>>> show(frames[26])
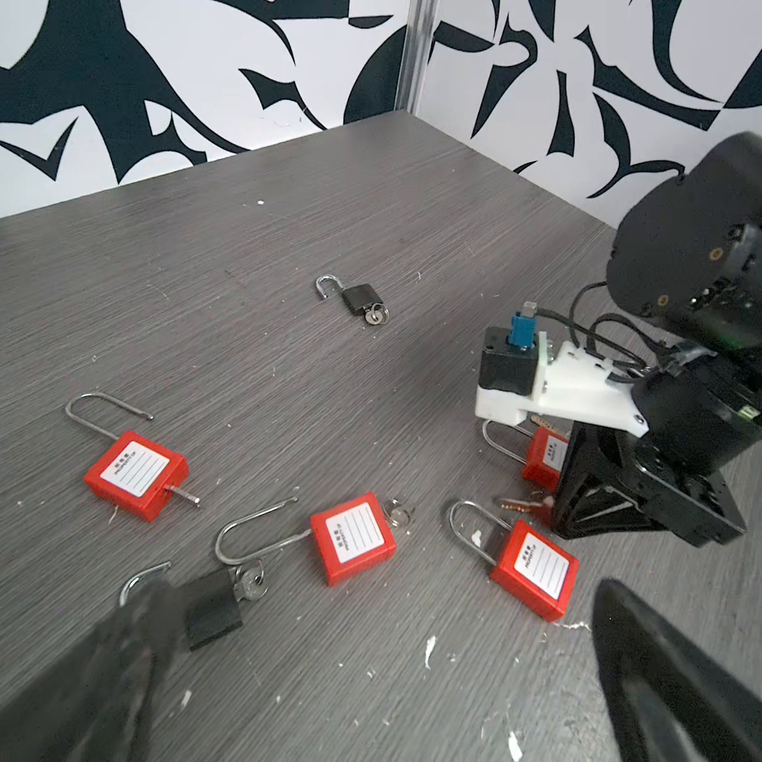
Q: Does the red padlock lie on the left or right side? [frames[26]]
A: Left
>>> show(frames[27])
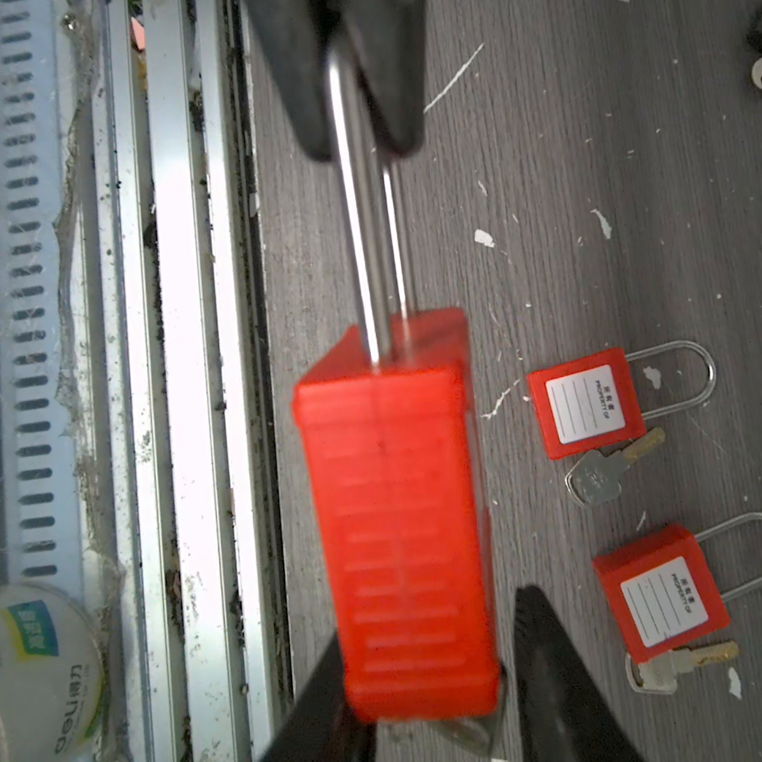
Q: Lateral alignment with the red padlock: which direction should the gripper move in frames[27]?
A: Right
